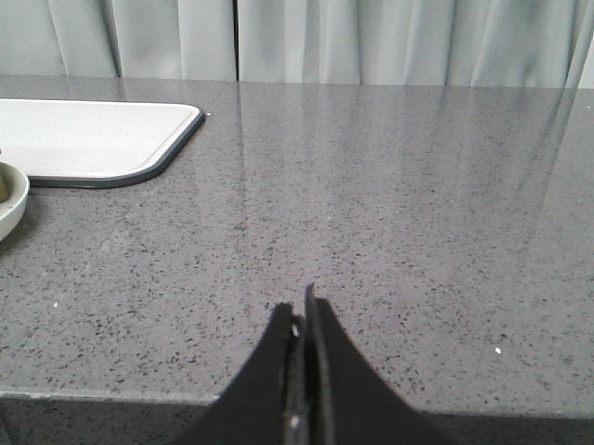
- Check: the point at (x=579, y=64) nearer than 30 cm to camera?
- nope
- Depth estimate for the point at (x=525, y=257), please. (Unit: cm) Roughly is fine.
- Around 29 cm.
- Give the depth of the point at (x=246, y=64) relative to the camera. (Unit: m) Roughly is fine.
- Around 0.74 m.
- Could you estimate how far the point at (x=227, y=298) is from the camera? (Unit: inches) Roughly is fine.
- About 10 in.
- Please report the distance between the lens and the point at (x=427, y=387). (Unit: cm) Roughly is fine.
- Approximately 20 cm.
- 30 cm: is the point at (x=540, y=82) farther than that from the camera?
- yep
